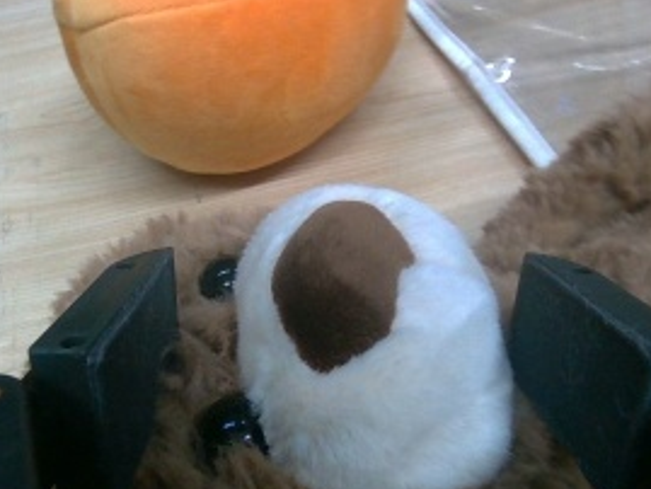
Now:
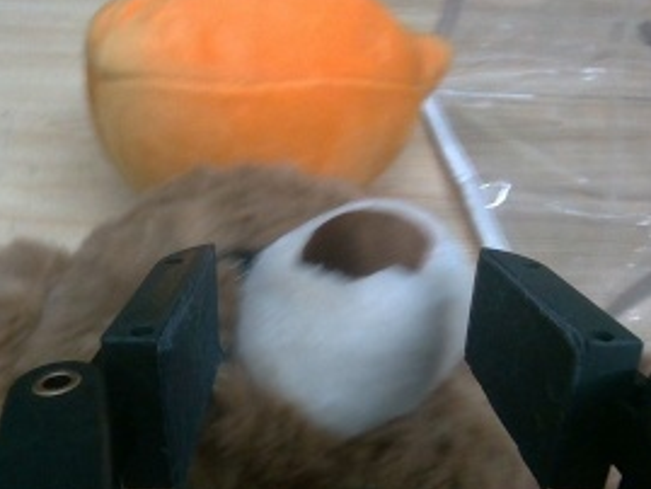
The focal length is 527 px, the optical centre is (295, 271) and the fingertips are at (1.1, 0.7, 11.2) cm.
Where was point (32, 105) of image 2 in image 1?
[23, 102]
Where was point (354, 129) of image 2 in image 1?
[345, 21]
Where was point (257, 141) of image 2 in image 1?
[249, 57]
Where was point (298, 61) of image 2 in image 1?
out of view
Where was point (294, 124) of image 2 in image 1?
[281, 25]
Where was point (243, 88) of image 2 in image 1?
[221, 2]
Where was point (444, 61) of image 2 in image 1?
out of view
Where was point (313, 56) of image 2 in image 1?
out of view
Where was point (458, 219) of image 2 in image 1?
[470, 106]
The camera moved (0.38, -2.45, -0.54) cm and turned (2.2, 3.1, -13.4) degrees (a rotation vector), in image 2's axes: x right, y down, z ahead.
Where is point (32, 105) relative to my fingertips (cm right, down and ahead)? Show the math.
Match in image 1: (23, 102)
Lens distortion: small
With the camera's turn undone = (23, 102) rotated by (-2.2, -3.1, 13.4) degrees = (36, 57)
Shift in y = 57 - 105 = -48 px
Pixels from centre = 57 - 271 = -214 px
Depth = (focal length × move down - pixels from centre × move ahead) / shift = (527 × (-2.45) - (-214) × (-0.54)) / (-48) = (-1291.15 - 115.56) / (-48) = -1406.71 / (-48) = 29.3 cm
Right of the camera ≈ -14.7 cm
Down from the camera ≈ -9.4 cm
From the fingertips = (right, down, depth) - fingertips = (-14.7, -9.4, 29.3) - (1.1, 0.7, 11.2) = (-15.8, -10.1, 18.1) cm
If I closed now, would that point be between the fingertips? no
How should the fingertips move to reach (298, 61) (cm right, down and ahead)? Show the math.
Match in image 1: out of view, so can't triangulate
Depth by eye ≈ 17.7 cm
Right of the camera = (x - centre x) × depth / focal length = (298 - 295) × 17.7 / 527 = 0.1 cm
Down from the camera = (y - centre y) × depth / focal length = (61 - 271) × 17.7 / 527 = -7.1 cm
From the fingertips = (right, down, depth) - fingertips = (0.1, -7.1, 17.7) - (1.1, 0.7, 11.2) = (-1.0, -7.8, 6.5) cm
If I closed now, would that point be between the fingertips? no
